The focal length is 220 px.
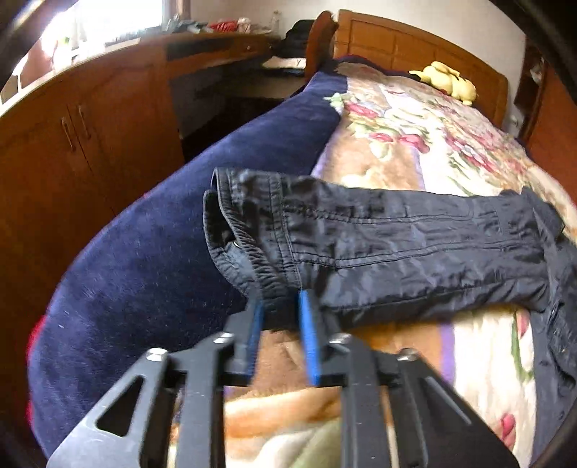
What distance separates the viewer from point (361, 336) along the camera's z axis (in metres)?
0.122

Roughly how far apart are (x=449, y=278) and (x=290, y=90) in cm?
86.9

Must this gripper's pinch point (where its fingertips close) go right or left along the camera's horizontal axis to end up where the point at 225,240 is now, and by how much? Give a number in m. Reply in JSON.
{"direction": "left", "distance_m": 0.036}

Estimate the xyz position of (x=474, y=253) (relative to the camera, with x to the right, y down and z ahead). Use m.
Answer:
(0.161, 0.010, 0.137)

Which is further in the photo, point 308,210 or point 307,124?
point 307,124

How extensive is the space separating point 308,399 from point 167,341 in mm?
80

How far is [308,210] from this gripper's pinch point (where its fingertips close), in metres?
0.063

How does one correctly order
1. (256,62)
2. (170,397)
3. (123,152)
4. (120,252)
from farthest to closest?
(256,62) → (123,152) → (120,252) → (170,397)

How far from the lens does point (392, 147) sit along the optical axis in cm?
29.5

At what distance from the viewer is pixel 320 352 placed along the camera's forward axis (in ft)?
0.235

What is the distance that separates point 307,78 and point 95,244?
95.7 centimetres

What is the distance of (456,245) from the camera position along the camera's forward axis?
0.145 metres

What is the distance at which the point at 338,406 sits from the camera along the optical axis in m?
0.093

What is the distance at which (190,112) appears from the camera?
2.540 feet

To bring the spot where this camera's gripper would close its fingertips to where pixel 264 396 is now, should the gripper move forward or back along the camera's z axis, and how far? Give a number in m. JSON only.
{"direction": "back", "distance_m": 0.036}

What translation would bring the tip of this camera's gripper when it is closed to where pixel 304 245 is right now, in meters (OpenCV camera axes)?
(0.013, -0.033, 0.005)

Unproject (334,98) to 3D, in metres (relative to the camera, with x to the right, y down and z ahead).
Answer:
(0.122, -0.342, 0.440)

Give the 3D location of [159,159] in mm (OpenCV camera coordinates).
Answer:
(-422, -286, 641)

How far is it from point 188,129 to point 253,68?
592 mm

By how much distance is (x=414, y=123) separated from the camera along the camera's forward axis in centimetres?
41.3

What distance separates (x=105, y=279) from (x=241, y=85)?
1051 mm

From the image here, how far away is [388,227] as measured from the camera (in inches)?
6.28

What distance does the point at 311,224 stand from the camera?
0.147 m

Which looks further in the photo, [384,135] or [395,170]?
[384,135]

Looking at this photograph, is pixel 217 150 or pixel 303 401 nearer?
pixel 303 401

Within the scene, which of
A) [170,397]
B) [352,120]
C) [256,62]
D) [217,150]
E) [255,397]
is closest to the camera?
[170,397]

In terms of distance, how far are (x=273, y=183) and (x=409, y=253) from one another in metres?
0.108
